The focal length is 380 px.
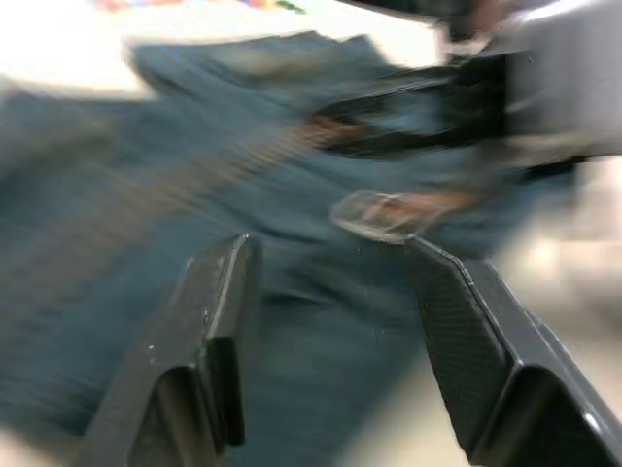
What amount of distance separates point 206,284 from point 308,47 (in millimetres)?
476

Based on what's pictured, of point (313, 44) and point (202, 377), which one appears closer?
point (202, 377)

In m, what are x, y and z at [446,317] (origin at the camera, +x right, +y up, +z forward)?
(0.027, -0.017, 0.075)

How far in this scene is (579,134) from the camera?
0.121 meters

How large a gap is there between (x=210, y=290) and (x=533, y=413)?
0.180ft

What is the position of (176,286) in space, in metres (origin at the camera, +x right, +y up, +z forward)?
(-0.024, -0.010, 0.069)

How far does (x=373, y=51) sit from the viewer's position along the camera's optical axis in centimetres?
43.5

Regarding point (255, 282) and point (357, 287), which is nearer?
point (255, 282)

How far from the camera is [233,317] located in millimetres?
62

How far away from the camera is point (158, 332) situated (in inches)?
2.39

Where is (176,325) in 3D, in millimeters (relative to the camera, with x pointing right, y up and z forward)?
(-21, -15, 61)

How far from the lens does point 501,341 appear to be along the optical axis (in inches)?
2.40

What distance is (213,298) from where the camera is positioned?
6.5 centimetres

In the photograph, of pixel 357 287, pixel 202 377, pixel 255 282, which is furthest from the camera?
pixel 357 287

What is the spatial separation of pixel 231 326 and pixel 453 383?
1.71 inches

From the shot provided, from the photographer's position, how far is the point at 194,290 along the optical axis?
0.068 m

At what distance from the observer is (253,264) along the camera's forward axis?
0.078 m

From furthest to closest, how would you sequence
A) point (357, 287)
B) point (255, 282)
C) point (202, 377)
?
point (357, 287), point (255, 282), point (202, 377)

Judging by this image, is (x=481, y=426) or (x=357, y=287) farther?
(x=357, y=287)

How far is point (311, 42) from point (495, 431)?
514 mm

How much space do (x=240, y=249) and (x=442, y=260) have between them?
4.1 centimetres

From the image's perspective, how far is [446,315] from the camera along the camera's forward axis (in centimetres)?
7.5
